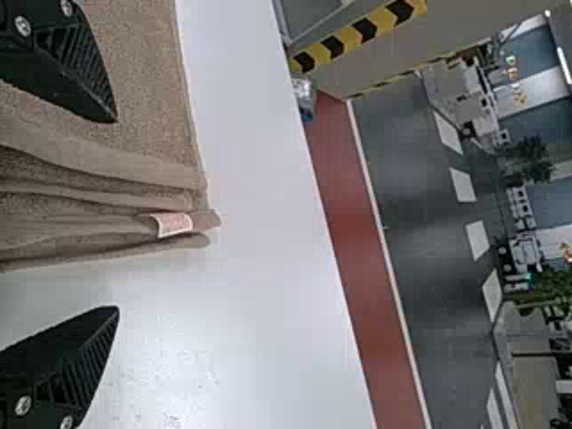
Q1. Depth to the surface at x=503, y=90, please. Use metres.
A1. ~11.10 m.

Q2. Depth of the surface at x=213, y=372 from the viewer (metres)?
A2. ~0.27 m.

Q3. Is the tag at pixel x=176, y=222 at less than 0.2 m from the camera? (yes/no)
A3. No.

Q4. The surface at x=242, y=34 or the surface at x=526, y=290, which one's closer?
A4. The surface at x=242, y=34.

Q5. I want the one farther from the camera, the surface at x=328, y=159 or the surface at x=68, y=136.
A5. The surface at x=328, y=159.

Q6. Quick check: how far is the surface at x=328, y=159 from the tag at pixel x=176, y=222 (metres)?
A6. ~2.35 m.

